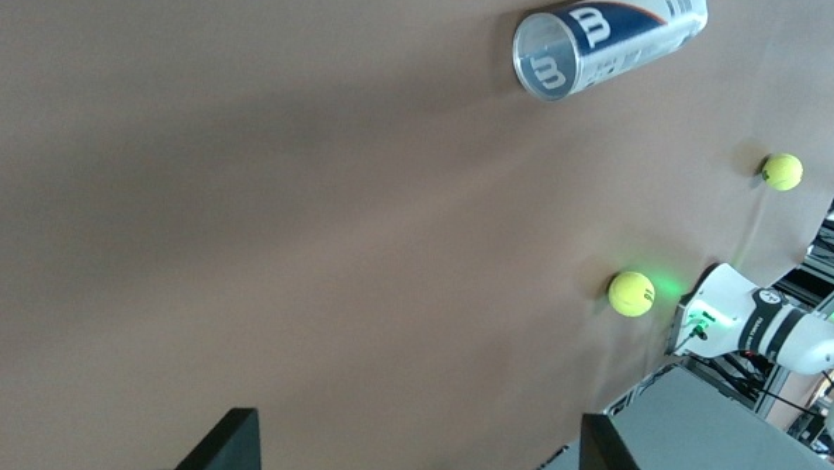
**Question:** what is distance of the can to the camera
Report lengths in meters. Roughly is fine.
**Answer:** 0.46 m.

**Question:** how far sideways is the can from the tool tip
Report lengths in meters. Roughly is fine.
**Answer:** 0.11 m to the right.

